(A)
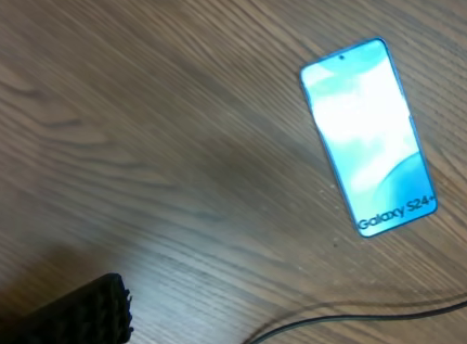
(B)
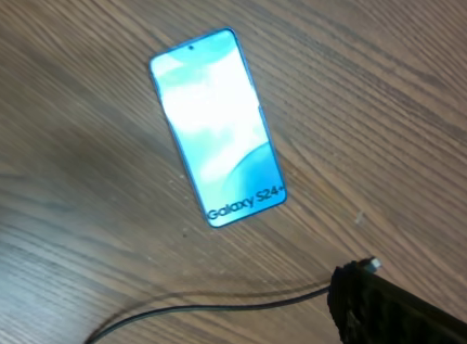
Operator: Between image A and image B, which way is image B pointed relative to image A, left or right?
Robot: right
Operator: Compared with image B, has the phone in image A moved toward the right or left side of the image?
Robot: right
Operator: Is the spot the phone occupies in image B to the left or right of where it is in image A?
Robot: left
